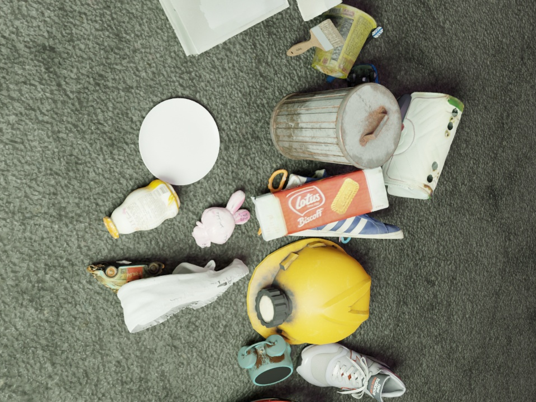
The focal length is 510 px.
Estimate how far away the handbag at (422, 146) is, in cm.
101.3
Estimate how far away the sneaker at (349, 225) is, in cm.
94.0
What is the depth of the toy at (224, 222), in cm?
84.7
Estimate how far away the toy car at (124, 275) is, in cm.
76.5
